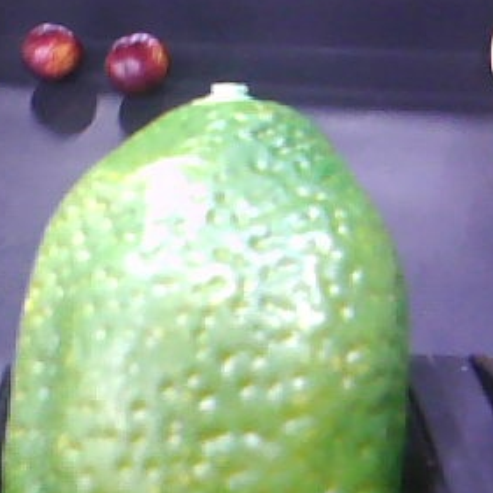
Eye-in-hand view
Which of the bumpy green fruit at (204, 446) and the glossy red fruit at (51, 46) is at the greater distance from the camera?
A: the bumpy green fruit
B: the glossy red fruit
B
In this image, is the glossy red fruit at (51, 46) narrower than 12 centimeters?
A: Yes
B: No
A
